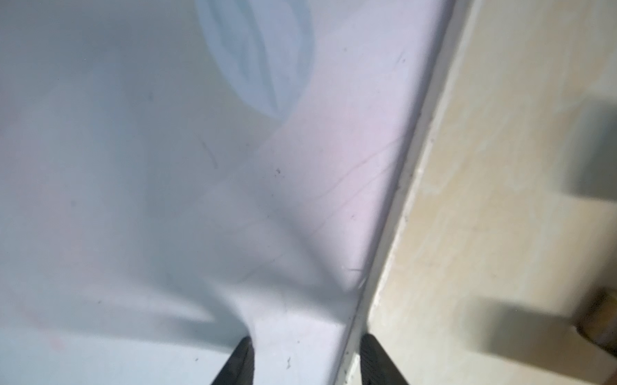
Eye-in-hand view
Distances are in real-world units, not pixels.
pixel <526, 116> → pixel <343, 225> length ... 7.3 cm
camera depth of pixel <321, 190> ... 8.0 cm
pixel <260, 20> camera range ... 6.5 cm
